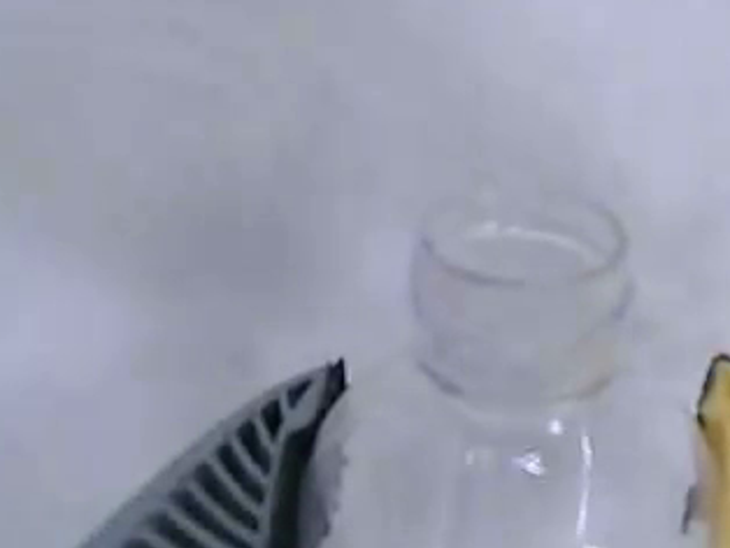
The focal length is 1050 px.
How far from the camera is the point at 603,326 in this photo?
0.480 feet

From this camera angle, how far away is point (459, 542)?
13.1 cm

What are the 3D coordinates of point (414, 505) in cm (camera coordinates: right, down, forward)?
(0.6, 2.9, 13.4)

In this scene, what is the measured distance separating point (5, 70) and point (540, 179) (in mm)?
68

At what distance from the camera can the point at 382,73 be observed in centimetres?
13.0

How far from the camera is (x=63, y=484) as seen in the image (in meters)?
0.151

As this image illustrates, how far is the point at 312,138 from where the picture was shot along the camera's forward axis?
0.436ft

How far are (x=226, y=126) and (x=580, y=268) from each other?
0.050 metres

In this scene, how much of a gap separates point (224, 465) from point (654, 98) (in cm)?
7.0

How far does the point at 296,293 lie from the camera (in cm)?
13.9

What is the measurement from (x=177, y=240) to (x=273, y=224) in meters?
0.013

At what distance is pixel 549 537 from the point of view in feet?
0.423

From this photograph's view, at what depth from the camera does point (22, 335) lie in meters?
0.145

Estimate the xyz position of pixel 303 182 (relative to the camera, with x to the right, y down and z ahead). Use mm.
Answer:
(-8, -12, 135)

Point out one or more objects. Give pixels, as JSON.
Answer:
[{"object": "clear bottle", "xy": [517, 467]}]
